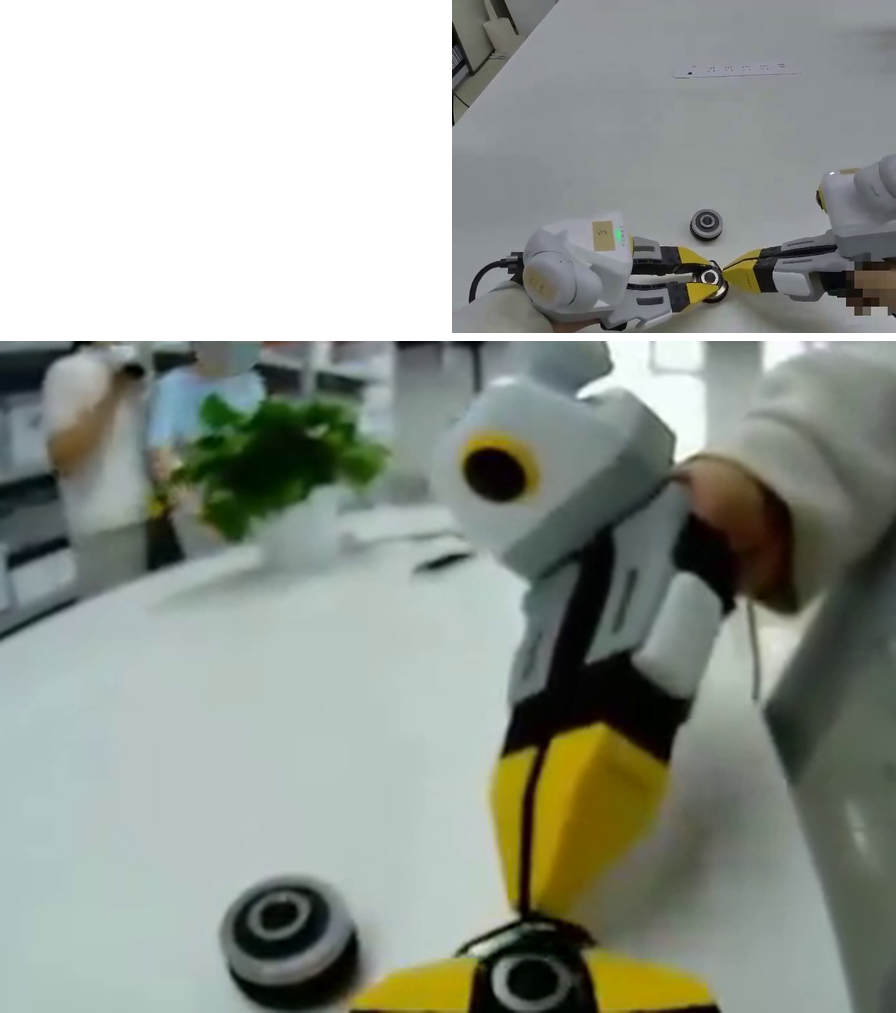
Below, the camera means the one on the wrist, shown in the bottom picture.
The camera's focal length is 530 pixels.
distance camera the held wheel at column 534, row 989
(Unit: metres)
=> About 0.111 metres
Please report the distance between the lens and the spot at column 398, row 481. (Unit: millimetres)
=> About 4640 millimetres
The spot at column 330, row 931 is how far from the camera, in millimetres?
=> About 134 millimetres
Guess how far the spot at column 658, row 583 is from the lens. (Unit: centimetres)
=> About 13.2 centimetres
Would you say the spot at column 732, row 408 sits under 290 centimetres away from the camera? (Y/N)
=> N
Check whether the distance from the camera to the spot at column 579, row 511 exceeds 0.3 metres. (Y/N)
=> N
